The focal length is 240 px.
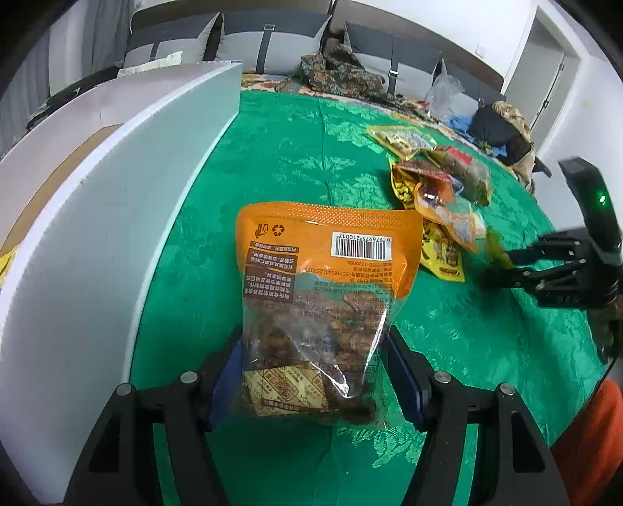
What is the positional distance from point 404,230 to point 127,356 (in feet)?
0.591

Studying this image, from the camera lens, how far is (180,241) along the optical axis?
169 millimetres

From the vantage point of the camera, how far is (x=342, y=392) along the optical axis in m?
0.094

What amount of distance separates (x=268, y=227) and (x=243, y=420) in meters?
0.107

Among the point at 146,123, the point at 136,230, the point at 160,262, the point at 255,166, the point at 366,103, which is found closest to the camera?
the point at 146,123

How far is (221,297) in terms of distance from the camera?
0.151 meters

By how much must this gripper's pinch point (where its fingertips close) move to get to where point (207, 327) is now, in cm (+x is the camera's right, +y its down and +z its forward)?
(-6.7, 0.3, 0.6)

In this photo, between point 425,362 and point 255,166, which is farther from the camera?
point 255,166

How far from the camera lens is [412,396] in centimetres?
7.0

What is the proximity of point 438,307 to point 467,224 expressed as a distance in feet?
0.409

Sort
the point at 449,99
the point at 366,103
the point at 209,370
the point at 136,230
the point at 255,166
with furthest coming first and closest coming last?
the point at 449,99, the point at 366,103, the point at 255,166, the point at 136,230, the point at 209,370

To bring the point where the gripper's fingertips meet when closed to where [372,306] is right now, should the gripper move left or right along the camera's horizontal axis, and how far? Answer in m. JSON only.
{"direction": "right", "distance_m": 0.028}

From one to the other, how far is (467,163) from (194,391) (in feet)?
1.367

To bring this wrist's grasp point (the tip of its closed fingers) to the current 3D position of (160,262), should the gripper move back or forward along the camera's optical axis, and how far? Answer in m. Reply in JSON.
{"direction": "forward", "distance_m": 0.023}

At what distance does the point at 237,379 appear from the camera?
8.9 centimetres

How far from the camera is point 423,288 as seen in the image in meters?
0.189

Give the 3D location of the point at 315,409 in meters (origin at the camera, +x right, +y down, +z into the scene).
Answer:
(0.000, 0.060, 0.090)

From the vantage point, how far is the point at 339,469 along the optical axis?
0.101 m

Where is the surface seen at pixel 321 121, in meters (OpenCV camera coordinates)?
(0.013, -0.258, 0.366)

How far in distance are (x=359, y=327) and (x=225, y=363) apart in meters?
0.060

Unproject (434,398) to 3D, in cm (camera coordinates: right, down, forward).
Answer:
(4.1, 4.5, 6.6)

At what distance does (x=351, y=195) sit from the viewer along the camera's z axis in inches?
9.56

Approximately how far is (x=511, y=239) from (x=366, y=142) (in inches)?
11.28

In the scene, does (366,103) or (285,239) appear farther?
(366,103)

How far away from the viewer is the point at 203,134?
0.676 ft

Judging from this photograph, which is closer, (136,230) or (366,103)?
(136,230)

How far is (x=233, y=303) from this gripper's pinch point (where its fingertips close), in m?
0.057
